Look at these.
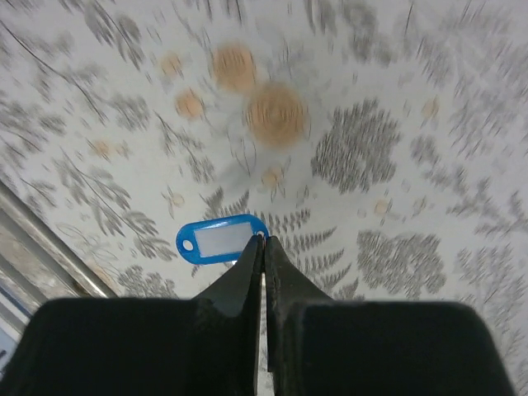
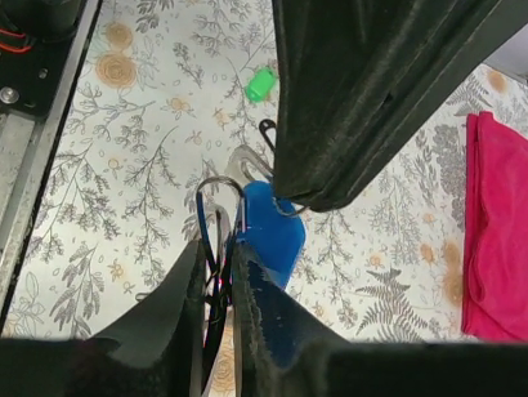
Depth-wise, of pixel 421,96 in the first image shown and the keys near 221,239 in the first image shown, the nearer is the keys near 221,239 in the first image shown.
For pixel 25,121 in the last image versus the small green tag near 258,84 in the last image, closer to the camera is pixel 25,121 in the last image.
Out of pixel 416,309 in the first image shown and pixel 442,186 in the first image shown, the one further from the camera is pixel 442,186 in the first image shown.
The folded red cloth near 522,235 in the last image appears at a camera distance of 66.1 centimeters.
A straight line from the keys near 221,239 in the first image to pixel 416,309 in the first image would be 13.3 centimeters long.
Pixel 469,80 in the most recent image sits 75.5 centimeters from the camera.
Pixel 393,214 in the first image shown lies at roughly 22.7 centimeters from the camera.
